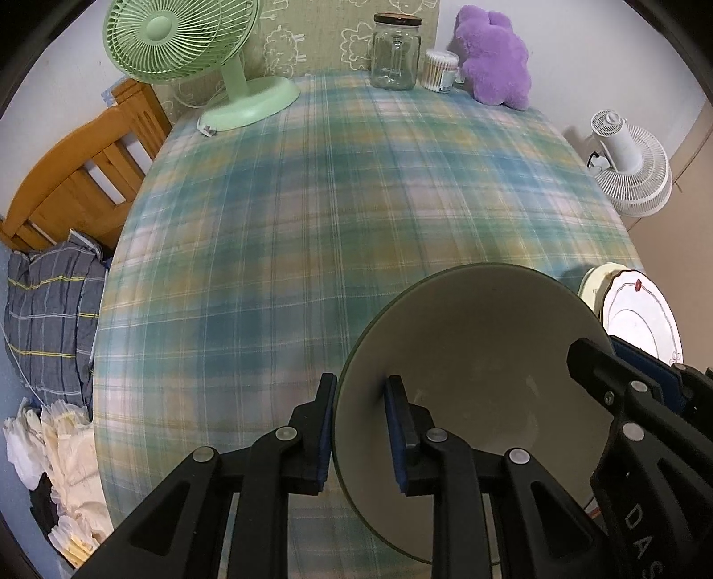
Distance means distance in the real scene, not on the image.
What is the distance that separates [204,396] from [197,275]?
0.362 ft

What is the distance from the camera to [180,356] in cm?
19.5

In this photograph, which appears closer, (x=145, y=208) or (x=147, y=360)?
(x=147, y=360)

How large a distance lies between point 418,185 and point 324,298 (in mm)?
154

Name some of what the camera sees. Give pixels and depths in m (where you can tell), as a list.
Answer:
- green desk fan [196, 54]
- plaid table [347, 196]: 0.248 m
- cotton-swab tub [439, 68]
- large grey-green bowl [481, 351]: 0.121 m
- purple plush toy [494, 54]
- glass jar [396, 48]

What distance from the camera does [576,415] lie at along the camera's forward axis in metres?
0.093

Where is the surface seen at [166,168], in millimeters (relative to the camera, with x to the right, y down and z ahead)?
(-280, -206, 283)

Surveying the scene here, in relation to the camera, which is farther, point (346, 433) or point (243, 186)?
point (243, 186)

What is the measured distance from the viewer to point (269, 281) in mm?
217

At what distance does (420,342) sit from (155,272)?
10.43 inches

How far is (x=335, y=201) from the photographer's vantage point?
9.71 inches

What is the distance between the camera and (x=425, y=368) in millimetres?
120

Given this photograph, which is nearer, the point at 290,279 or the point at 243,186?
the point at 290,279

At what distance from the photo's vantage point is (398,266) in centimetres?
22.1

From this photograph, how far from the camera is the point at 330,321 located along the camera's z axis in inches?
8.07

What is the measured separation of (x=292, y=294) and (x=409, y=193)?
0.491 feet

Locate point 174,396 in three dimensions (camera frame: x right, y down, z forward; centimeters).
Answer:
(-15.5, 7.2, 18.3)

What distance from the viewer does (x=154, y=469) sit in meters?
0.158
